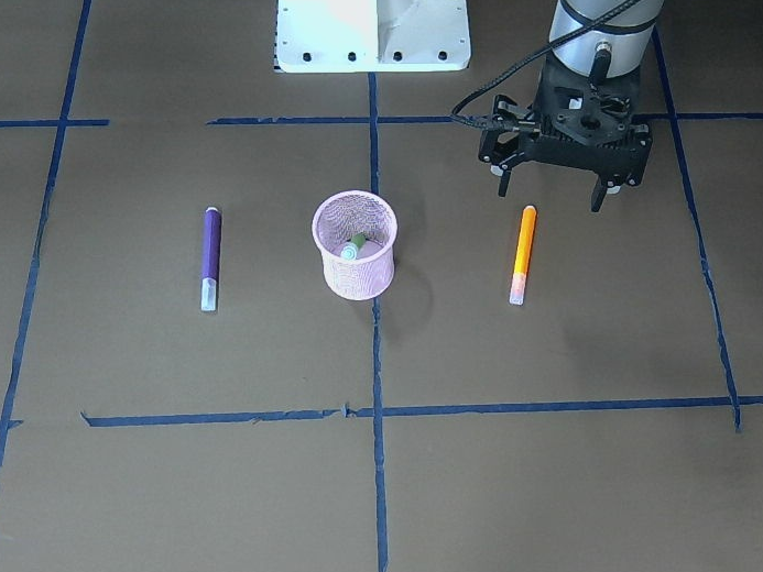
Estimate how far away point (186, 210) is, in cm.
92.4
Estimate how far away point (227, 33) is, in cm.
105.4
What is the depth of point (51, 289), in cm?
87.9
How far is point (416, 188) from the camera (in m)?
0.957
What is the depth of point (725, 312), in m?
0.906
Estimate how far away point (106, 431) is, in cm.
81.2
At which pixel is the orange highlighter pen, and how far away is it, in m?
(527, 227), 0.931 m
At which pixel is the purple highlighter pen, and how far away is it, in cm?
(211, 254), 89.4 cm
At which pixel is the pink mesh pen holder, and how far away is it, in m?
(356, 230), 0.901 m
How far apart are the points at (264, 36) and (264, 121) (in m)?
0.144
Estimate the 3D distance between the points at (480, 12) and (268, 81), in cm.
31.7
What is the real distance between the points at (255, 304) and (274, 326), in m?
0.035
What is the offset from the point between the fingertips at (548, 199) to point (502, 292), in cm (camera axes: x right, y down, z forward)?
-3.1, 8.5, 15.1
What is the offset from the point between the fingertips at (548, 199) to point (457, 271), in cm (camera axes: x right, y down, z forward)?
-8.4, 5.9, 16.2
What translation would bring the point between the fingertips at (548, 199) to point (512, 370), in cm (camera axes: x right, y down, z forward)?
-2.3, 17.5, 11.6
